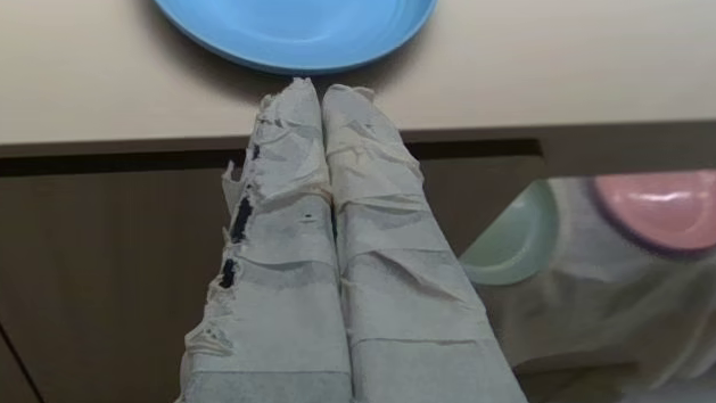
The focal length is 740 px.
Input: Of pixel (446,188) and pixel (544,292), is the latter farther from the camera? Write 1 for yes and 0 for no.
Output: 1
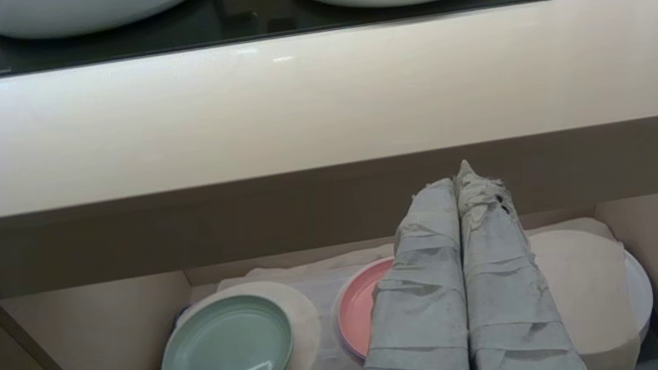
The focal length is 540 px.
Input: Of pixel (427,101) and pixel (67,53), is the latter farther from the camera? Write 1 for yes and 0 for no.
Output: 1
